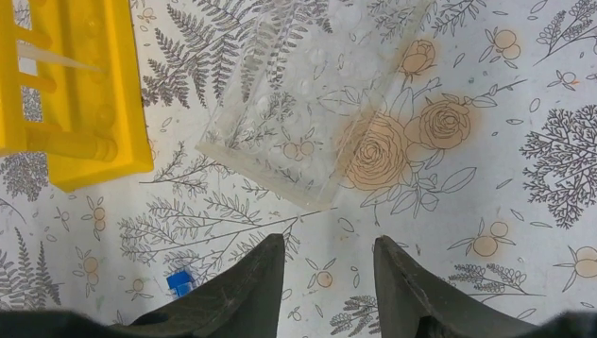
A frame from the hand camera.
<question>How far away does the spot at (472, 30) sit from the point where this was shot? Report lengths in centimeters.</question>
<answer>21.3</answer>
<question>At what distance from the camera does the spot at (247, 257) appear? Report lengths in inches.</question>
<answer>4.5</answer>
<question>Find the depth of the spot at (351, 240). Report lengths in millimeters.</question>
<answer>227</answer>
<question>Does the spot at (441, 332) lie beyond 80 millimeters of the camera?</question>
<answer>Nope</answer>
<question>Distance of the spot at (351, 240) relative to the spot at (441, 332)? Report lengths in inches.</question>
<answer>6.6</answer>
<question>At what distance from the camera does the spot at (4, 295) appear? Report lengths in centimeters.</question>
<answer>32.4</answer>
